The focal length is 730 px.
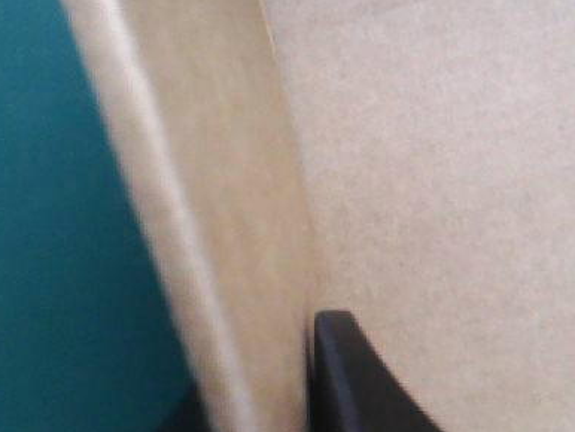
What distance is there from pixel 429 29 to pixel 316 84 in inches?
1.10

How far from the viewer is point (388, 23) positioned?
163mm

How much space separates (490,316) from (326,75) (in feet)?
0.224

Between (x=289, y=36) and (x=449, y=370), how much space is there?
86mm

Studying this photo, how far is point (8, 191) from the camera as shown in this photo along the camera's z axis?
0.171 m

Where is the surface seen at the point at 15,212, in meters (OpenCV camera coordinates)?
(-0.063, -0.001, 0.172)

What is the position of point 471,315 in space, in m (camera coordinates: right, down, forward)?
(0.043, 0.023, 0.175)

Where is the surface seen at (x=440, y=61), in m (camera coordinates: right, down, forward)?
(0.034, -0.035, 0.164)

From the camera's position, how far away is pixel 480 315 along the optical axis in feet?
0.575

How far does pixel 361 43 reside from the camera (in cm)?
16.5

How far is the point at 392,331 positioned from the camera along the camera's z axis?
17.6cm

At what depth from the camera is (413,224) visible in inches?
6.80

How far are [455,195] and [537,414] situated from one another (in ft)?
0.184

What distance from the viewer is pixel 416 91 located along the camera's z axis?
16.6 centimetres

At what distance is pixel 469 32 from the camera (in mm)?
163

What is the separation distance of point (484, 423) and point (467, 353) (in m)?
0.017

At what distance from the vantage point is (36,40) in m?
0.163
